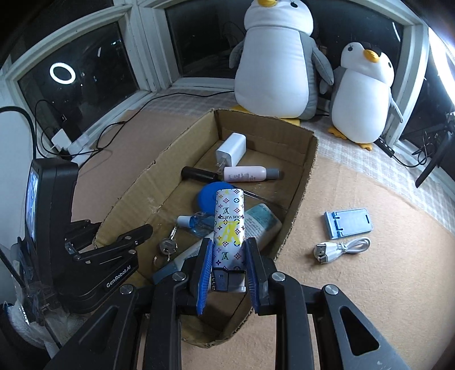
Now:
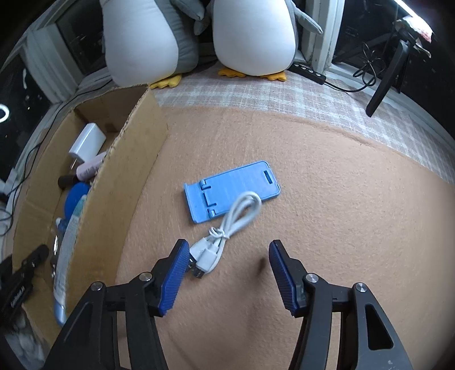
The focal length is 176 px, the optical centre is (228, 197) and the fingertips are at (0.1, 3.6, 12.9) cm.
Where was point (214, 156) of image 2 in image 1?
[338, 197]
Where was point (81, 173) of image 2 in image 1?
[231, 175]
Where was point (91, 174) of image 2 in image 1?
[244, 179]
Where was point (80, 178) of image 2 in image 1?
[227, 179]
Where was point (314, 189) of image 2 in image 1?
[386, 231]
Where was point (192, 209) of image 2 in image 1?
[331, 229]
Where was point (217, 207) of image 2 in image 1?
[343, 231]
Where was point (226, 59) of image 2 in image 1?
[338, 123]
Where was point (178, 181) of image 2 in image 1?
[317, 208]
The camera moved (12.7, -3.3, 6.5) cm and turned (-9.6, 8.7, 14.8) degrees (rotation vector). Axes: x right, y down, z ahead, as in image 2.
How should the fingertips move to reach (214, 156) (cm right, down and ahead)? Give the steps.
In image 1: (338, 197)
Lens distortion: too large to triangulate
Depth ≈ 16.8 cm
Right of the camera = (x - centre x) * depth / focal length = (214 - 228) * 16.8 / 176 = -1.3 cm
Down from the camera = (y - centre y) * depth / focal length = (156 - 197) * 16.8 / 176 = -3.9 cm
Offset = (right, down, depth) - fingertips = (-1.3, -3.9, 16.8) - (0.1, 3.6, 12.9) = (-1.4, -7.5, 3.9) cm
Between the fingers? no
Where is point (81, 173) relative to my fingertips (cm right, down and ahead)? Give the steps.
In image 1: (231, 175)
Lens distortion: too large to triangulate
Depth ≈ 14.8 cm
Right of the camera ≈ -16.8 cm
Down from the camera ≈ -2.8 cm
Offset = (right, down, depth) - fingertips = (-16.8, -2.8, 14.8) - (0.1, 3.6, 12.9) = (-16.9, -6.4, 1.9) cm
Between the fingers? no
